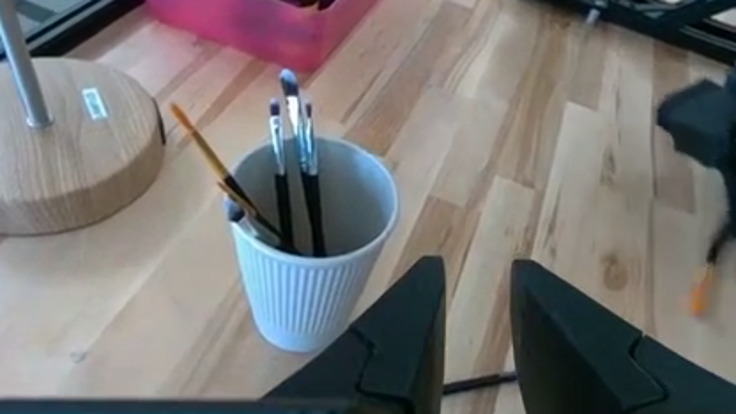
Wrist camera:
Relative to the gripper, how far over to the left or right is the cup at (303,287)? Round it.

7 centimetres to the left

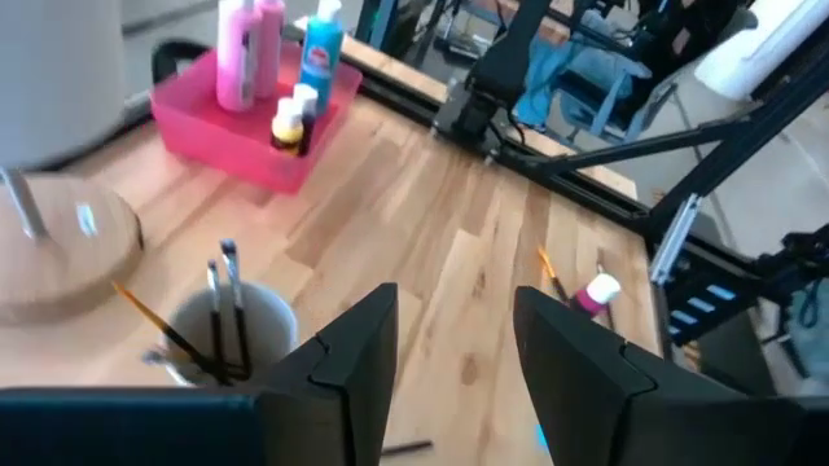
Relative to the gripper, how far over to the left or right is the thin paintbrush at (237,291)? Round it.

14 centimetres to the left

